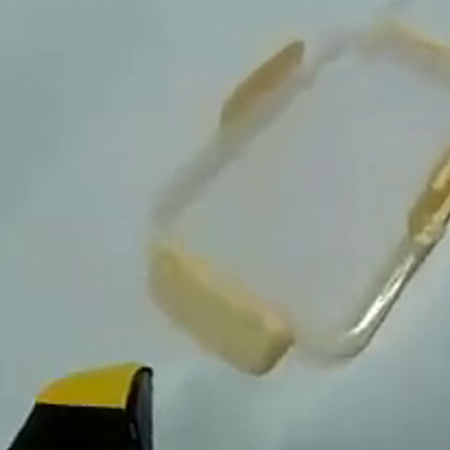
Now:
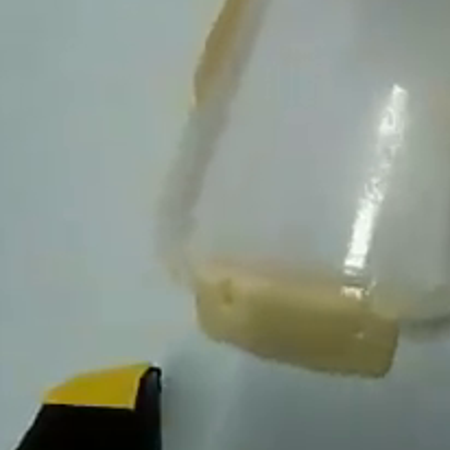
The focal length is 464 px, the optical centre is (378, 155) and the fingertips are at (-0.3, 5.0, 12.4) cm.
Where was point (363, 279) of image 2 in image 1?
[280, 303]
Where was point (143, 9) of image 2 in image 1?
[214, 47]
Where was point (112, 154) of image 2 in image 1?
[143, 143]
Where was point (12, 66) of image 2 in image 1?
[102, 49]
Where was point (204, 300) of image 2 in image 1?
[155, 264]
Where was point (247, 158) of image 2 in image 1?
[239, 185]
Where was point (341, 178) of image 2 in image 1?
[301, 225]
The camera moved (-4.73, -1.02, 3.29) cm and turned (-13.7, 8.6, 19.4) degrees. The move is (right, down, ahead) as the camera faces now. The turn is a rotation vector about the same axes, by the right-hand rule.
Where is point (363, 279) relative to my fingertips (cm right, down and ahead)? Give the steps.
Match in image 1: (280, 303)
Lens distortion: significant, but it mostly cancels in the depth
With the camera's turn undone = (280, 303) rotated by (13.7, -8.6, -19.4) degrees = (249, 227)
Parallax in x = 249 - 363 = -114 px
Pixels from centre = 249 - 378 = -129 px
Depth = (focal length · move right - pixels from centre · move ahead) / parallax = (464 · (-4.73) - (-129) · 3.29) / (-114) = (-2194.72 - (-424.41)) / (-114) = -1770.31 / (-114) = 15.5 cm
Right of the camera = (x - centre x) · depth / focal length = (363 - 378) · 15.5 / 464 = -0.5 cm
Down from the camera = (y - centre y) · depth / focal length = (279 - 155) · 15.5 / 464 = 4.1 cm
From the fingertips = (right, down, depth) - fingertips = (-0.5, 4.1, 15.5) - (-0.3, 5.0, 12.4) = (-0.2, -0.9, 3.1) cm
Between the fingers? no
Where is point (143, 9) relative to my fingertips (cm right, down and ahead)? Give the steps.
Match in image 1: (214, 47)
Lens distortion: too large to triangulate
Depth by eye ≈ 20.2 cm
Right of the camera ≈ -11.7 cm
Down from the camera ≈ -7.3 cm
From the fingertips = (right, down, depth) - fingertips = (-11.7, -7.3, 20.2) - (-0.3, 5.0, 12.4) = (-11.4, -12.3, 7.8) cm
Between the fingers? no
